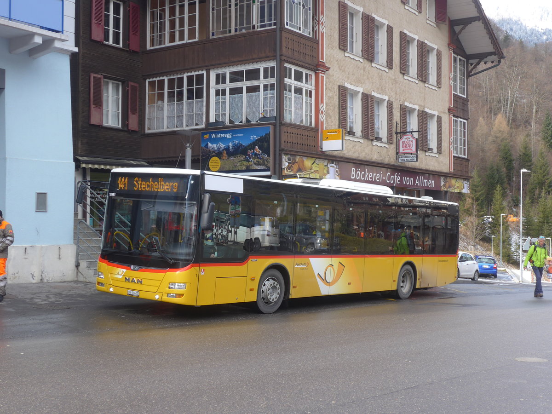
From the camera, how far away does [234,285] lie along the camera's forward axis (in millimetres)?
11562

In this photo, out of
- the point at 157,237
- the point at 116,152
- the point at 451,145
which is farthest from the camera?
the point at 451,145

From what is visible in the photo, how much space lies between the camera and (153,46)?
22969mm

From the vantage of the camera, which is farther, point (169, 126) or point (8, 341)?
point (169, 126)

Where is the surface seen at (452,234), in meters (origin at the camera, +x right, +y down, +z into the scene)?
(5.20, 0.82, 18.72)

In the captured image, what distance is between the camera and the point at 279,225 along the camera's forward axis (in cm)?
1260

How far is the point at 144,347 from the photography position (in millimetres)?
8148

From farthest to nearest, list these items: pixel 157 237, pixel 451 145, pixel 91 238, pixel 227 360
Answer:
pixel 451 145, pixel 91 238, pixel 157 237, pixel 227 360

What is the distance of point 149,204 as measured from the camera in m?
11.1

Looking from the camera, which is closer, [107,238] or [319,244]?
[107,238]

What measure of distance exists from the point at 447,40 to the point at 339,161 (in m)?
11.5

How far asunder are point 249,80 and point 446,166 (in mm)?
13180

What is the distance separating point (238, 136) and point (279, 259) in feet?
28.9

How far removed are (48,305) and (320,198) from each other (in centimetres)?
594

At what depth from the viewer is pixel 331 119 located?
22688 millimetres

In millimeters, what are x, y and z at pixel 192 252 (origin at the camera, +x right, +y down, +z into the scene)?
(-1418, 778, 10781)

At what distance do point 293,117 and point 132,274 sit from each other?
1114 cm

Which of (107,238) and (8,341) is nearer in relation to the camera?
(8,341)

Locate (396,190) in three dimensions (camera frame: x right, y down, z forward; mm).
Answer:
(5275, -736, 27828)

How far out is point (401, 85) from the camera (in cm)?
2712

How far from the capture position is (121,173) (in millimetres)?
11641

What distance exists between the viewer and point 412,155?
25.9 metres

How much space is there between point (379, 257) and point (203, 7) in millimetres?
11526
